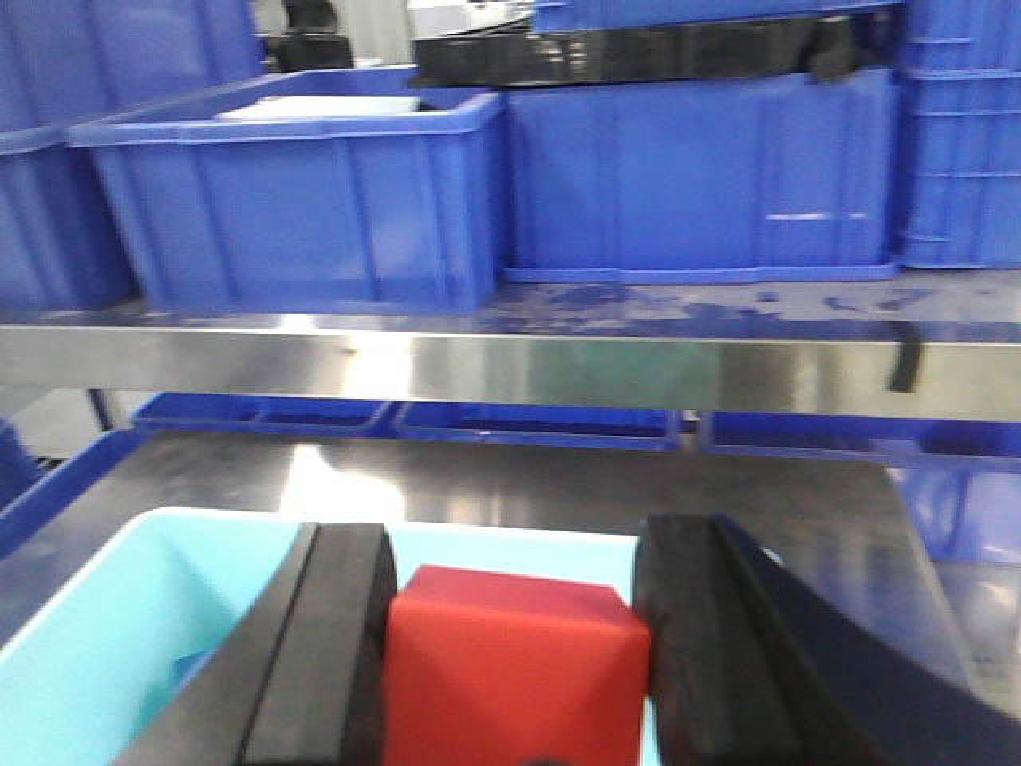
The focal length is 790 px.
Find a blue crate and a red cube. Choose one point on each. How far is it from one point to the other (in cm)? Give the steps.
Blue crate: pixel (753, 179), depth ≈ 69.3 cm
Red cube: pixel (512, 671), depth ≈ 10.3 cm
Gap in the image plane ≈ 28.8 cm
Depth gap = 69.3 - 10.3 = 59.0 cm
Straight-line distance = √(gap in the image plane² + depth gap²) = √(28.8² + 59.0²) = 65.7 cm
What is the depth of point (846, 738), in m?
0.07
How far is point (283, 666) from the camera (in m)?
0.09
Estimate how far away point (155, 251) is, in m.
0.71
